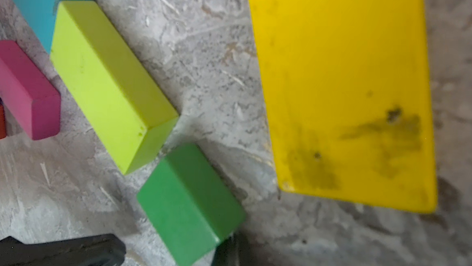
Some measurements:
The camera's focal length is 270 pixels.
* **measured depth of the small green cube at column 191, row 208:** 9 cm
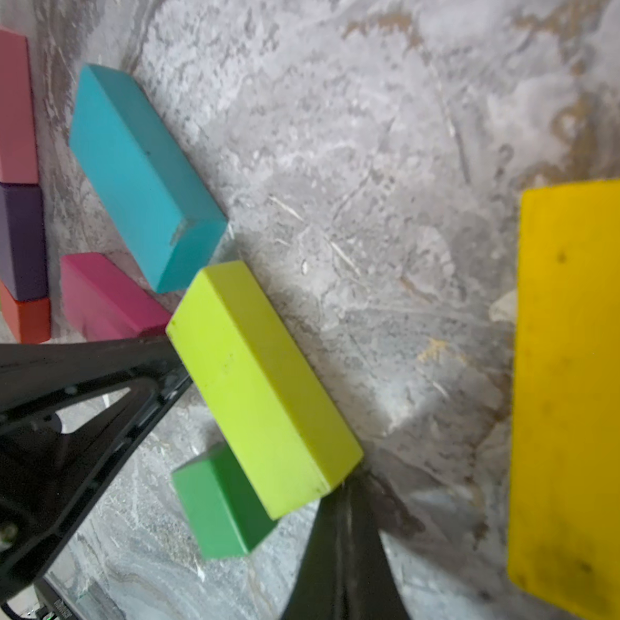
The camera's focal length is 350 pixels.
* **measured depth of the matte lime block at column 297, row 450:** 8 cm
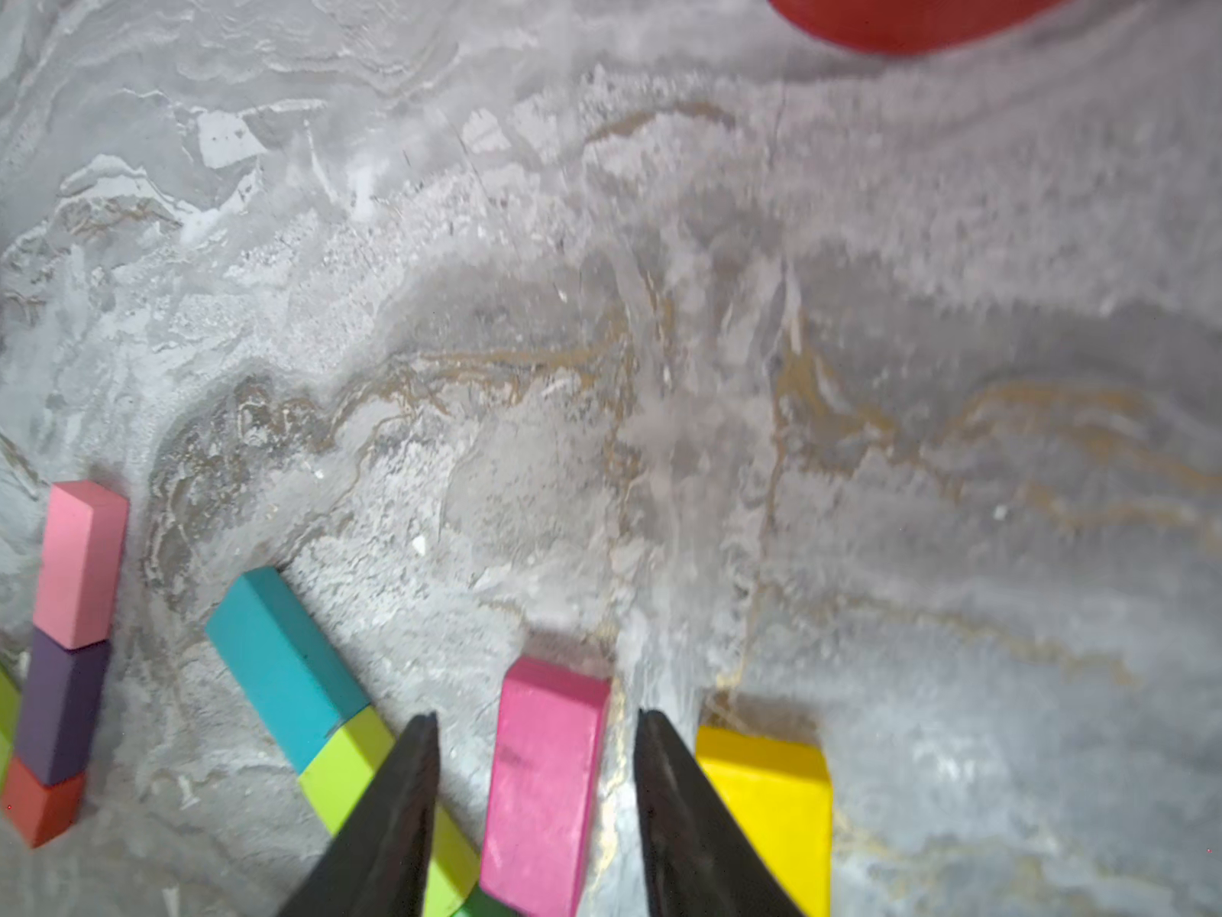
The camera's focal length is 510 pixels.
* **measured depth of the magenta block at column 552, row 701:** 14 cm
